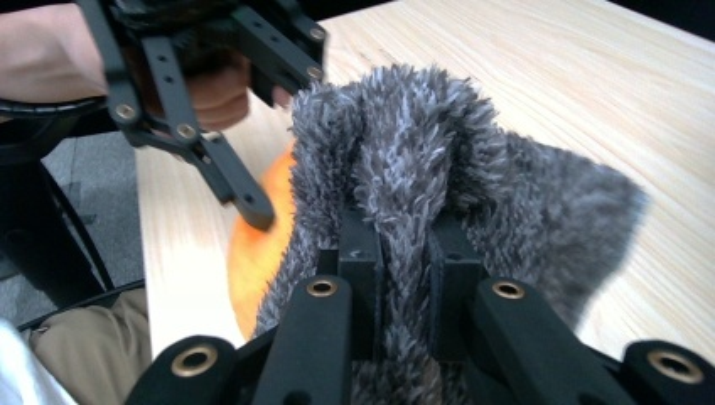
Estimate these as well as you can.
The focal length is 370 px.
How much farther than the fuzzy grey fabric cover near <439, 169> is the spot at <690, 215> from the camera (centimeters)?
17.8
Which one is closer to the lens, the spot at <612, 124> or the spot at <542, 51>, in this image?
spot at <612, 124>
What's the camera-distance offset of the spot at <76, 156> beyond the spot at <118, 323> (centimeters)?
112.8
How far back from the lens is the spot at <316, 198> (centimeters)?
8.3
